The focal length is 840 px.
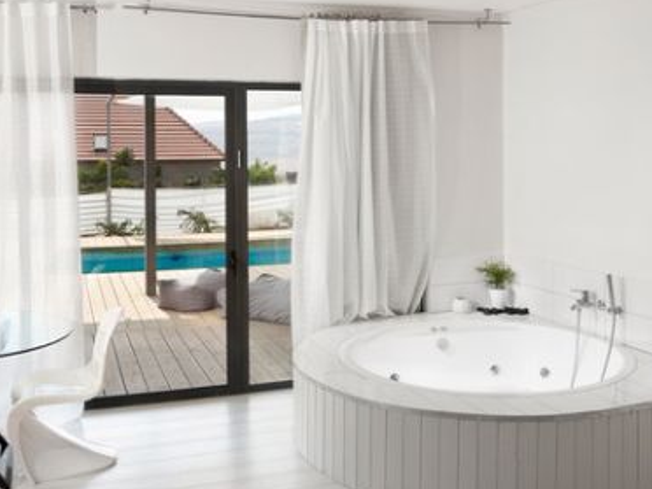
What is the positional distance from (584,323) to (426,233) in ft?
3.62

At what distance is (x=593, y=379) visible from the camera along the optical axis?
460 cm

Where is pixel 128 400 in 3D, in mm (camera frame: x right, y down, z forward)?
(-1180, 933, 4982)

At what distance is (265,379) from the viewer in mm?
5320

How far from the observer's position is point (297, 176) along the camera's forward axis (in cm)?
518

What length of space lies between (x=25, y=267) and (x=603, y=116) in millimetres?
3282

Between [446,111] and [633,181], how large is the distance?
55.0 inches

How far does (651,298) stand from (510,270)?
1.27 meters

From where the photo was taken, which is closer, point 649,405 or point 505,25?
point 649,405

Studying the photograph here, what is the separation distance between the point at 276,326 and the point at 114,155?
147 centimetres

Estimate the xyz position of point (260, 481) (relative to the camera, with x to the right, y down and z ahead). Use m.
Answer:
(-0.30, 1.09, 3.87)

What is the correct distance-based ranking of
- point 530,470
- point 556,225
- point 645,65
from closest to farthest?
point 530,470
point 645,65
point 556,225

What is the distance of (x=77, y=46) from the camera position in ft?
15.1

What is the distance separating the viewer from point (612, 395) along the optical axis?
12.2 feet

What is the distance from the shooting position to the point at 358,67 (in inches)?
201

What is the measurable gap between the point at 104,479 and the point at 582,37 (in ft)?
11.4

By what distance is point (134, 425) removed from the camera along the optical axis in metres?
4.64

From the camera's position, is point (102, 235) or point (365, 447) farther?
point (102, 235)

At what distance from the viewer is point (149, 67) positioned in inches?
189

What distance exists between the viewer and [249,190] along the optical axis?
5.17 m

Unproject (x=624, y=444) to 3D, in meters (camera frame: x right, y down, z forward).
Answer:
(1.26, 0.84, 3.59)

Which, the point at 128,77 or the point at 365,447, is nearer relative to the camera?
the point at 365,447

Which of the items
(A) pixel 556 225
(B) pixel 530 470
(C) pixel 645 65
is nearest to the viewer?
(B) pixel 530 470
